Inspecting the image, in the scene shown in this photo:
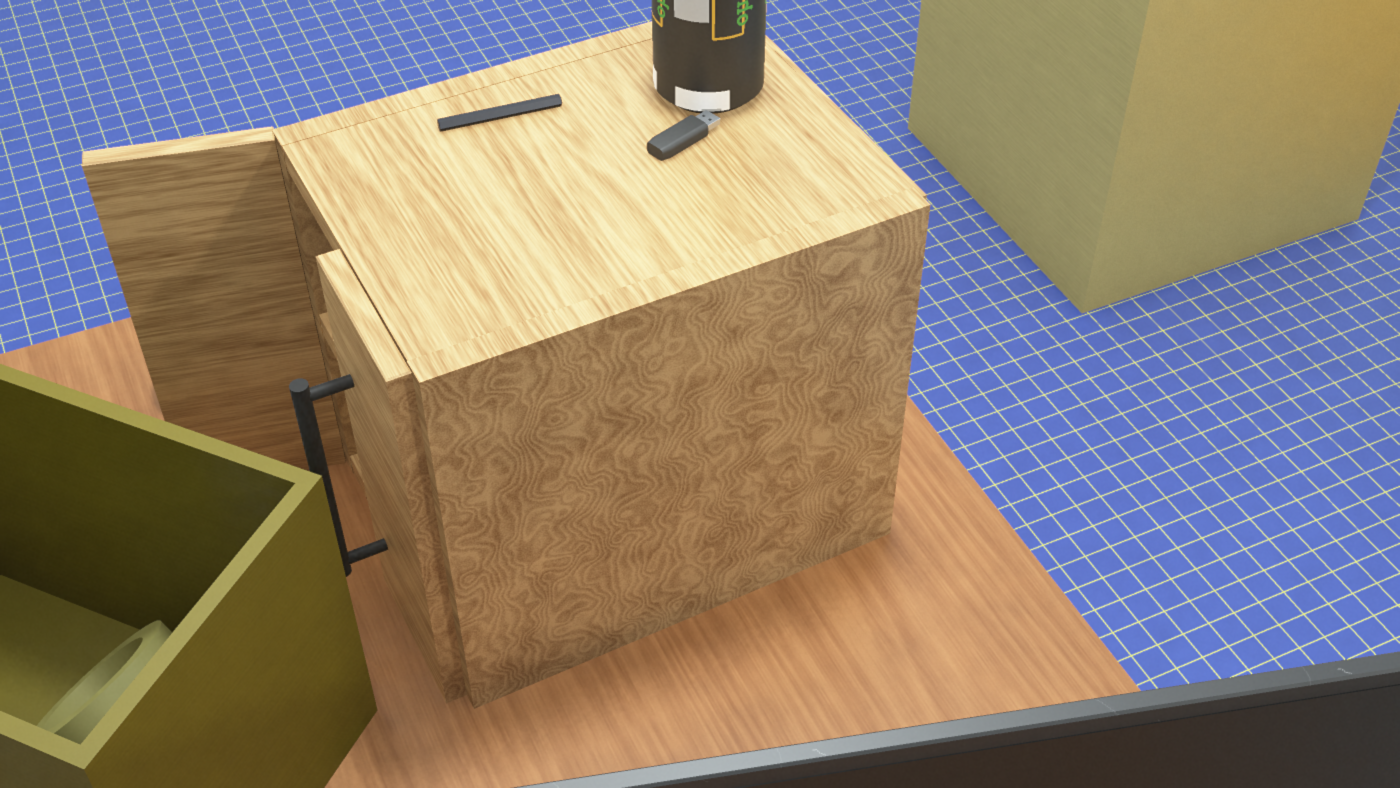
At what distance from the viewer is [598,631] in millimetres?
1067

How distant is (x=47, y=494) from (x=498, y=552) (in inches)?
11.44

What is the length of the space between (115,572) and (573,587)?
0.965 feet

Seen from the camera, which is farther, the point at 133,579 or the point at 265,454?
the point at 265,454

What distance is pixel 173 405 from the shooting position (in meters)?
1.127

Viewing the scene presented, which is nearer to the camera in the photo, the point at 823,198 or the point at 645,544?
the point at 823,198

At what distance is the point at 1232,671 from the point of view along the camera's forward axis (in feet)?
6.991

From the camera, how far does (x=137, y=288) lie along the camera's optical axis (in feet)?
3.456

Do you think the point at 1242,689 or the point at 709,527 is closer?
the point at 1242,689

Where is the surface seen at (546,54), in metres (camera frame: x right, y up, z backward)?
(-0.098, 0.217, -1.063)

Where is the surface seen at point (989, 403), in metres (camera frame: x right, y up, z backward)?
(0.430, -0.014, -2.474)

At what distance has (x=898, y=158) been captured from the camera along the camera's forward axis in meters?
2.900

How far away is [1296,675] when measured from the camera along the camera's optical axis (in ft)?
1.891

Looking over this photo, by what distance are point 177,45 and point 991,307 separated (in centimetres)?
162.6

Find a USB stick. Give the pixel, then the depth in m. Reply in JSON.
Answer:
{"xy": [681, 135], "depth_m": 0.986}

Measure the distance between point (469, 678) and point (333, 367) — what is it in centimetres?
23.9

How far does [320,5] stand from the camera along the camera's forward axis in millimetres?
3250

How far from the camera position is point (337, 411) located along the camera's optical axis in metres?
1.163
